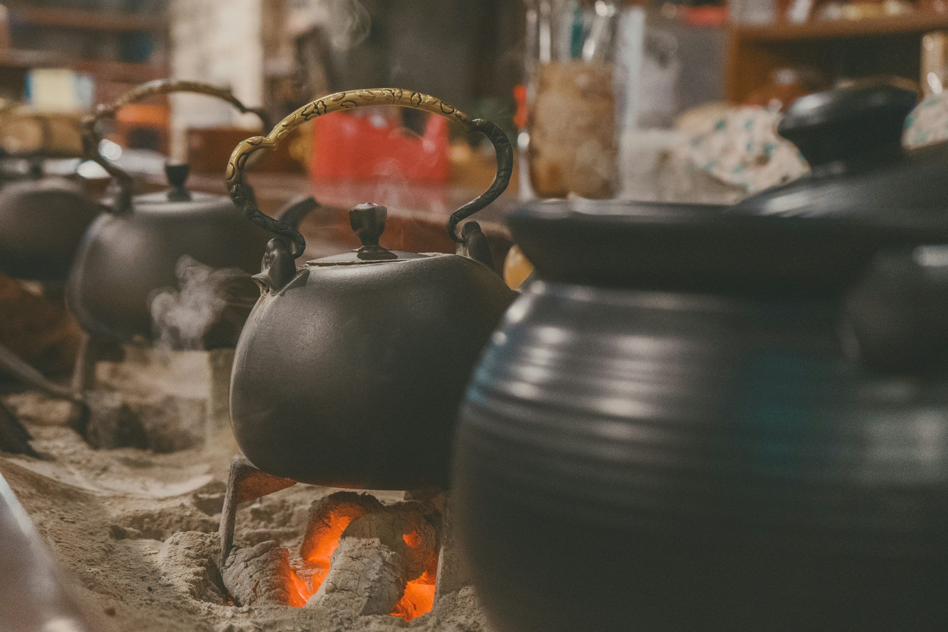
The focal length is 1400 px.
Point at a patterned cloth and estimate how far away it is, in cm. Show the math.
Pixel: (745, 151)
Edge pixels: (691, 138), (808, 165)
Size in the image = √((808 - 691)² + (165 - 138)²) = 120 px
Actual size ≈ 12.8 cm
Depth = focal length · actual size / size in the image = 1400 · 12.8 / 120 = 149.3 cm
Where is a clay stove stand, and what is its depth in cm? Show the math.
Pixel: (269, 483)
Edge pixels: (227, 491), (461, 561)
Size in the image = √((461 - 227)² + (561 - 491)²) = 244 px
Actual size ≈ 16.1 cm
Depth = focal length · actual size / size in the image = 1400 · 16.1 / 244 = 92.4 cm
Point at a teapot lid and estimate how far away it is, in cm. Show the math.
Pixel: (369, 240)
Edge pixels: (306, 263), (430, 255)
Size in the image = √((430 - 306)² + (263 - 255)²) = 124 px
Actual size ≈ 7.8 cm
Depth = focal length · actual size / size in the image = 1400 · 7.8 / 124 = 88.1 cm
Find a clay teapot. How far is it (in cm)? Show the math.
Pixel: (361, 334)
Edge pixels: (327, 484), (418, 95)
Size in the image = √((418 - 327)² + (484 - 95)²) = 400 px
Actual size ≈ 23.6 cm
Depth = focal length · actual size / size in the image = 1400 · 23.6 / 400 = 82.6 cm
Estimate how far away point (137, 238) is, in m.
1.200
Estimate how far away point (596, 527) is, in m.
0.617
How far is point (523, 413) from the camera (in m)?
0.636
